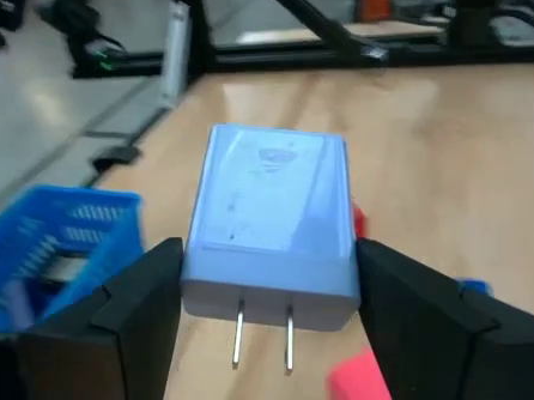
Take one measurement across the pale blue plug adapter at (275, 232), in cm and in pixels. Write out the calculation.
Real size ≈ 5.8 cm
Endpoints: (267, 324), (285, 130)
Size in pixels = √((285 - 267)² + (324 - 130)²) = 195 px
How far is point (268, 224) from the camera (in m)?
0.101
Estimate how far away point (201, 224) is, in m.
0.101
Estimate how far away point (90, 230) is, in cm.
31.4
